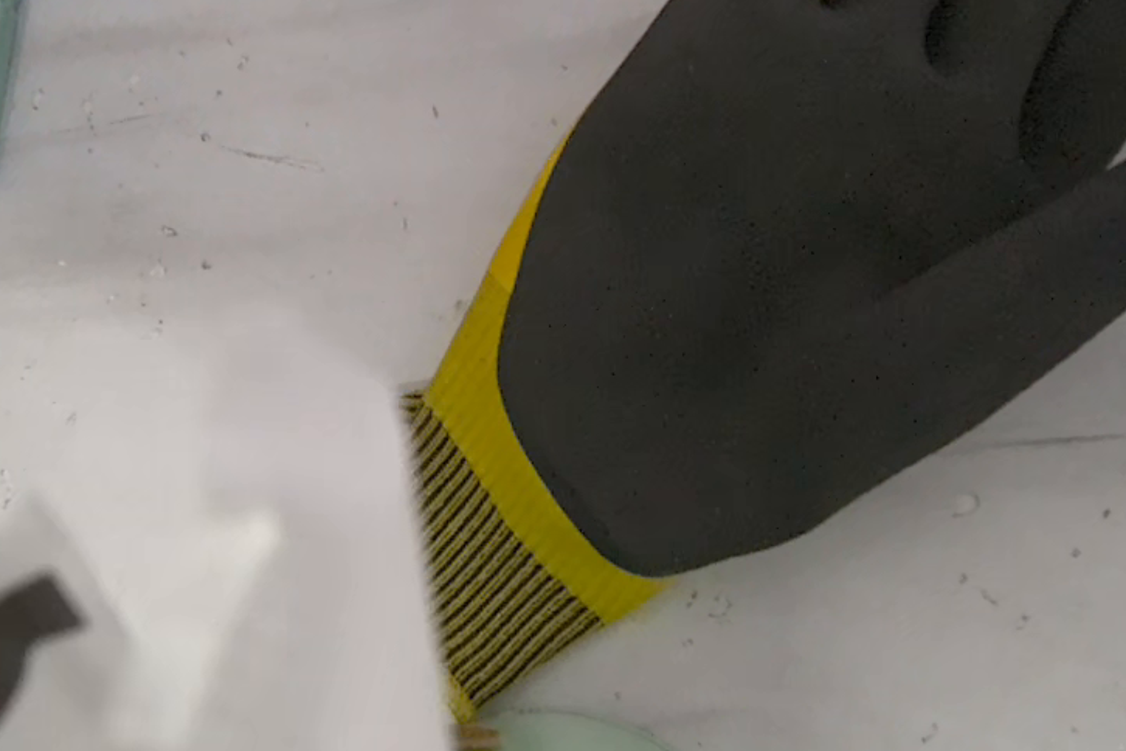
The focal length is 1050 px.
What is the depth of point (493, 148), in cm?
26.3
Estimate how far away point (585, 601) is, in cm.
23.5
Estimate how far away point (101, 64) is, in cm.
30.5
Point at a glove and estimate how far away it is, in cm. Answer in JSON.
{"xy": [846, 219], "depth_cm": 21.7}
